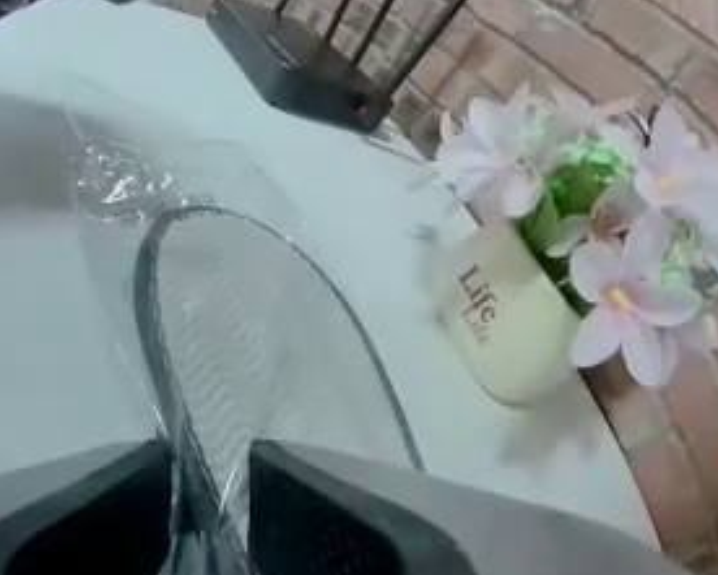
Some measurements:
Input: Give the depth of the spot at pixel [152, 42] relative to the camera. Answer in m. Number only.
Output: 0.322
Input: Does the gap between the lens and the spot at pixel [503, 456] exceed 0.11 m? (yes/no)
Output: yes
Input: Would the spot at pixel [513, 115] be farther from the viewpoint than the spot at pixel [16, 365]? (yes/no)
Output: yes
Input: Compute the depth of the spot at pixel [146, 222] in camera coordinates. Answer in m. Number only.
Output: 0.183
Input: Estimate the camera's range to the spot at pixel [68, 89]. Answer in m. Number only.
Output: 0.204
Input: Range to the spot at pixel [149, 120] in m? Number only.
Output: 0.238
